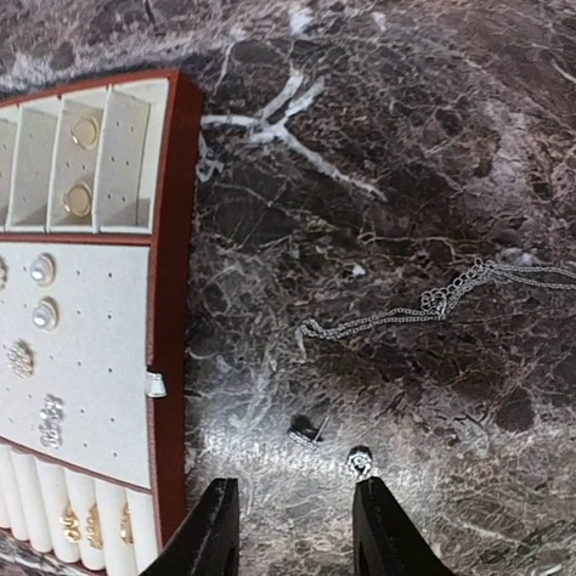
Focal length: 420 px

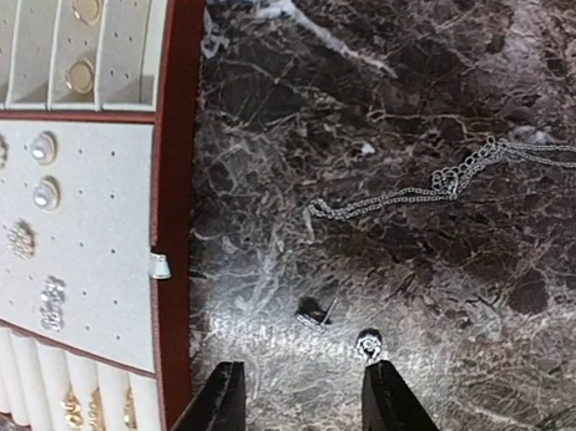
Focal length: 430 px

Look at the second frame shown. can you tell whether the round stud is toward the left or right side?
left
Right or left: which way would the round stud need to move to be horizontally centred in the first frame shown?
right
